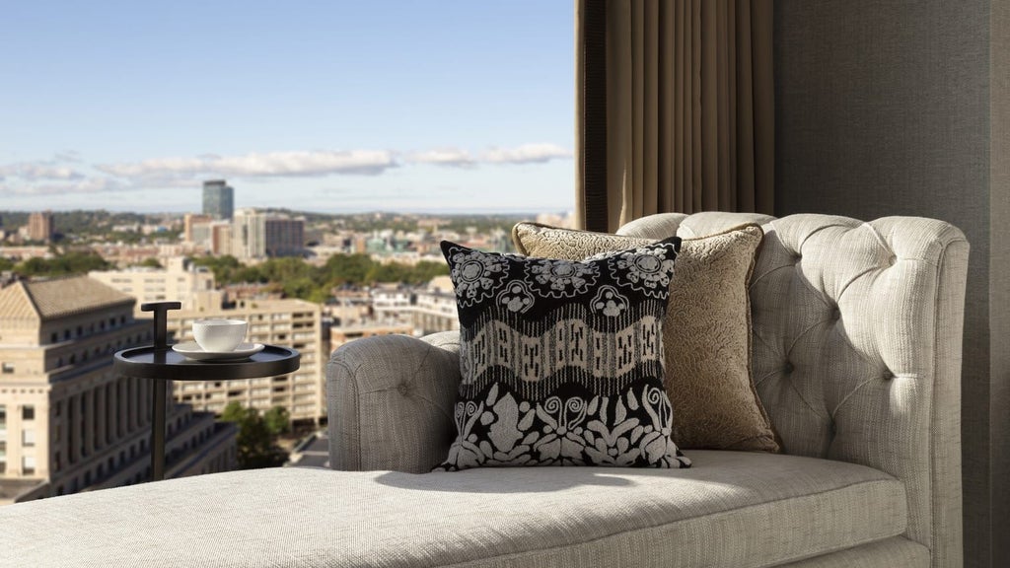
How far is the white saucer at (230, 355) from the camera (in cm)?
198.9
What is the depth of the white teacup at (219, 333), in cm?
196.5
